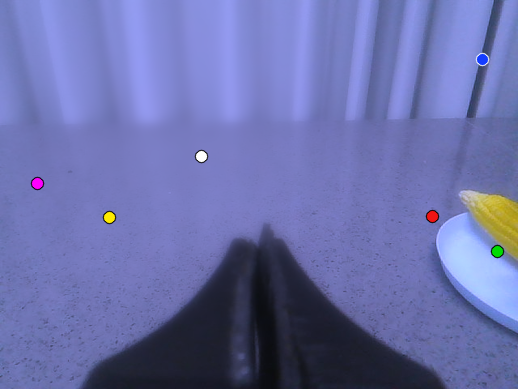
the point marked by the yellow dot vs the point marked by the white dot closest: The point marked by the yellow dot
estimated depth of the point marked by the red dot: 18.6 inches
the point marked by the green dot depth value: 16.0 inches
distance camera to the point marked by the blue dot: 30.0 inches
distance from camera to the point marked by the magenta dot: 21.6 inches
